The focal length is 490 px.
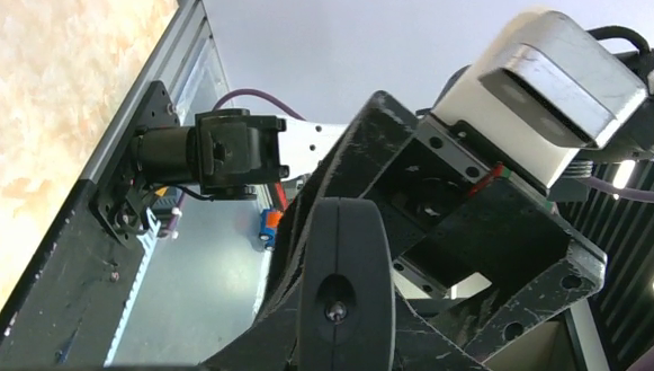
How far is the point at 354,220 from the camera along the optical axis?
2.93 inches

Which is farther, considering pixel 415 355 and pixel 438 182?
pixel 438 182

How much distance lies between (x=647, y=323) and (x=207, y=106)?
11.425 feet

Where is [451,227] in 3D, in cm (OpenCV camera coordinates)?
(5.6, 1.9, 21.6)

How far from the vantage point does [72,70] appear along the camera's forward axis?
16.95 inches

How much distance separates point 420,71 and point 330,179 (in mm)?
629

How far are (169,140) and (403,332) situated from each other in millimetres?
445

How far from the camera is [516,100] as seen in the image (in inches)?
6.78

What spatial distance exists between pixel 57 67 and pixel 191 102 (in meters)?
0.259

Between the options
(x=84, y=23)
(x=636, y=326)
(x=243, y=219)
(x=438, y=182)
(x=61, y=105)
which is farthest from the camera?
(x=636, y=326)

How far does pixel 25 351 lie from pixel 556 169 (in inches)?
14.59

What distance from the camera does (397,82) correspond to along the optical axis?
802 mm

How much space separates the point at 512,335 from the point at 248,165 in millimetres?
321

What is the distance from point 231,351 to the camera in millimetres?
84

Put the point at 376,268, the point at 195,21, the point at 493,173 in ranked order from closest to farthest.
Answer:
the point at 376,268
the point at 493,173
the point at 195,21

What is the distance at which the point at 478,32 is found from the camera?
0.733m

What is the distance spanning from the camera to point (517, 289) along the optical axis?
0.655 feet

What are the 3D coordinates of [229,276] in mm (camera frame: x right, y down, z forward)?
(-159, 149, 792)

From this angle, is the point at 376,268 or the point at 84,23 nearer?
the point at 376,268

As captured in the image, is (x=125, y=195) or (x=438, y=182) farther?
(x=125, y=195)

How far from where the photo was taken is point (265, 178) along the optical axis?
48.3 cm

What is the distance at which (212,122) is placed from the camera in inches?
18.50

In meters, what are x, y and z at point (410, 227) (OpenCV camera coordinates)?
(0.039, 0.020, 0.227)
